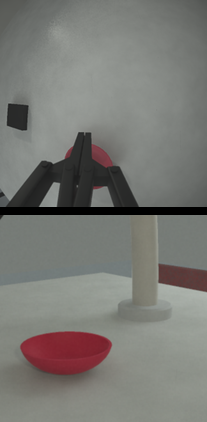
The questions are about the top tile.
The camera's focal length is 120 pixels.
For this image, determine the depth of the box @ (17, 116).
27.7 centimetres
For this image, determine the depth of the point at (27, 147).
28.2 centimetres
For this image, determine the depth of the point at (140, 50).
23.8 centimetres
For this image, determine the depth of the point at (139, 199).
20.2 centimetres
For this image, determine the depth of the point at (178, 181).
18.8 centimetres
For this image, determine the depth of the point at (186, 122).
20.1 centimetres
